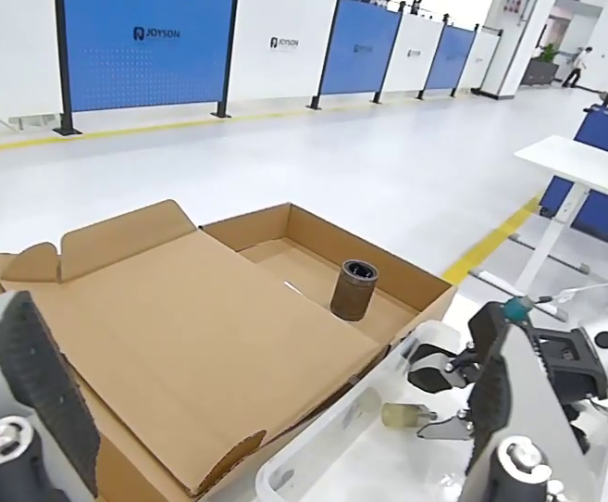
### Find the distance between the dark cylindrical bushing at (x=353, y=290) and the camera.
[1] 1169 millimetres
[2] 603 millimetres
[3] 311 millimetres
2

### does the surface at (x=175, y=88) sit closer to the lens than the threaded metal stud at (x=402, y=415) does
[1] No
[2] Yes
1

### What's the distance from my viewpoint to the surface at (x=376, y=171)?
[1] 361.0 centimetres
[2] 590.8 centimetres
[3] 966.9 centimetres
1

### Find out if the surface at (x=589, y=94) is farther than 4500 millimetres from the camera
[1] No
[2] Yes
2

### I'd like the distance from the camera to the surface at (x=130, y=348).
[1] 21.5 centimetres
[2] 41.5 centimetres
2

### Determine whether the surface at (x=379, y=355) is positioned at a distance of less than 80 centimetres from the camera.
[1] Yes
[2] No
1

